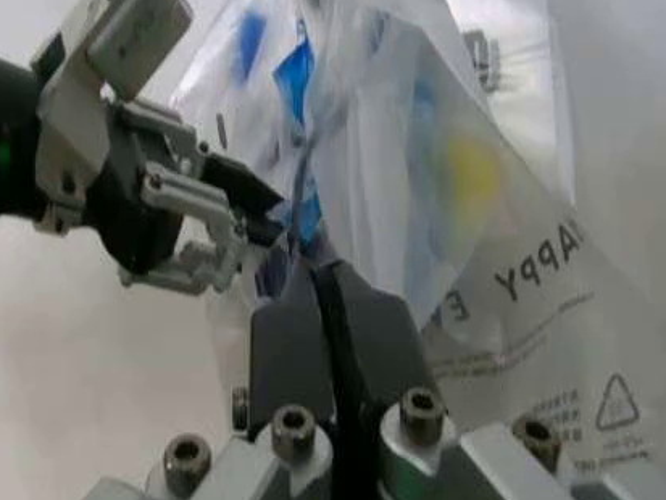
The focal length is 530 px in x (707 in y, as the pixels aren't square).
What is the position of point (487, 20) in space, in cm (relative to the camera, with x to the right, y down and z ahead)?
(10.6, -12.0, 38.8)

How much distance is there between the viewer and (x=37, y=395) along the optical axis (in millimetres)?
668

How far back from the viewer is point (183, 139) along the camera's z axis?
0.848ft

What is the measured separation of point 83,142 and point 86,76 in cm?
2.1

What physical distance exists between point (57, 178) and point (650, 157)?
41.0cm

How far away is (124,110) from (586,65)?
0.344 metres

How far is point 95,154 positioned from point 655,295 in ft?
1.375

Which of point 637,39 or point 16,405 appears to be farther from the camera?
point 16,405

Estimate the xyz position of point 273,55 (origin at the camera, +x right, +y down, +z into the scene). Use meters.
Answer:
(-0.052, -0.123, 0.446)

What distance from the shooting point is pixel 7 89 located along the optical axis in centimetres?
18.9

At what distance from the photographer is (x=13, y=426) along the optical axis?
0.698 metres

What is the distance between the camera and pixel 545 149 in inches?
14.54

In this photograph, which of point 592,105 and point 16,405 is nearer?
point 592,105

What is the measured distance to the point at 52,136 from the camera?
19.5 cm

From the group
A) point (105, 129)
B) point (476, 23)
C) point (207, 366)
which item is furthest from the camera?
point (207, 366)

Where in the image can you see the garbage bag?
[478, 199]

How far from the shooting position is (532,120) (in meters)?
0.374

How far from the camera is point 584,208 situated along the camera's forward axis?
43.9 centimetres
